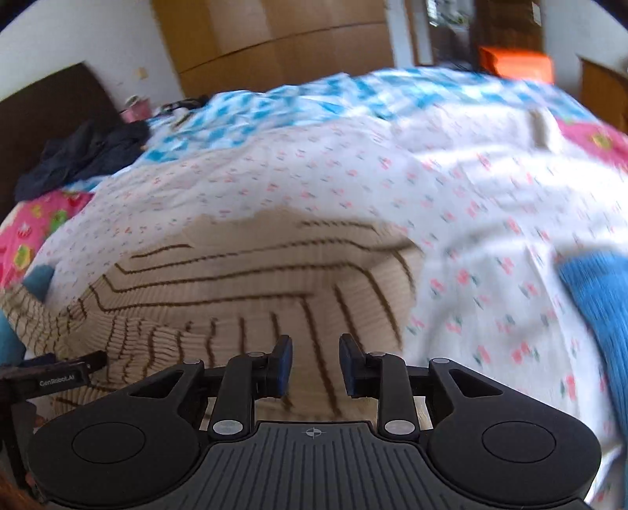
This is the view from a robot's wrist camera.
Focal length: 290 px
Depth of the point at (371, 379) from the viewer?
about 8.8 centimeters

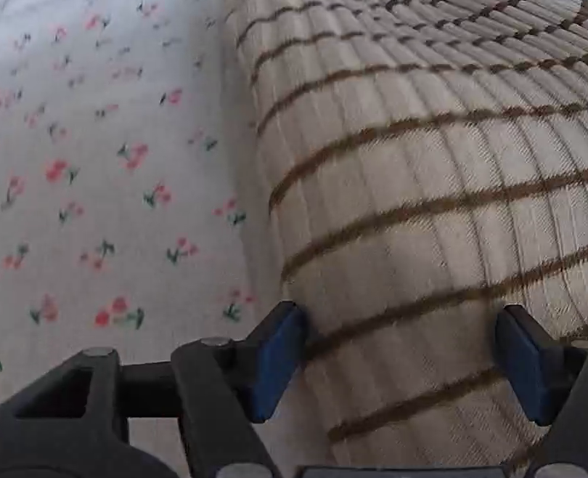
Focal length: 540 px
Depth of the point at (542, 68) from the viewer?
about 19.1 centimeters

